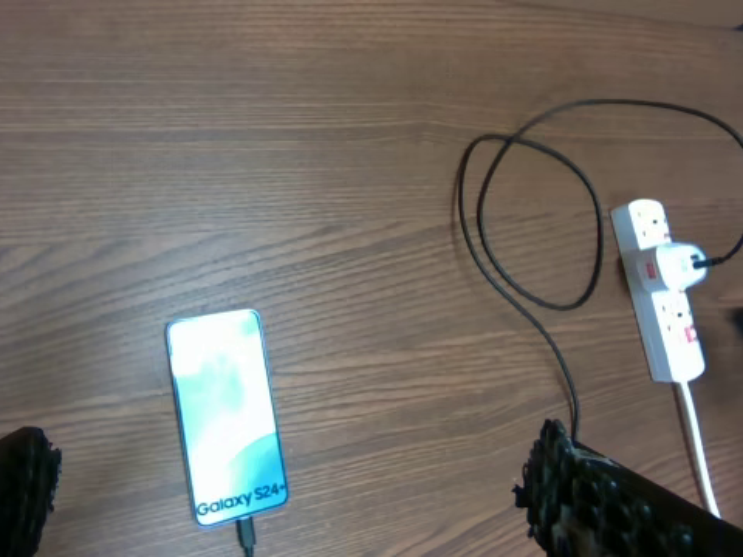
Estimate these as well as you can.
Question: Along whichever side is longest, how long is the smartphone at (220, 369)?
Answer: My estimate is 159 mm.

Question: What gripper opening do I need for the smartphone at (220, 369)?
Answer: 74 mm or so.

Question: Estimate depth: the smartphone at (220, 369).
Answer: Looks like 403 mm.

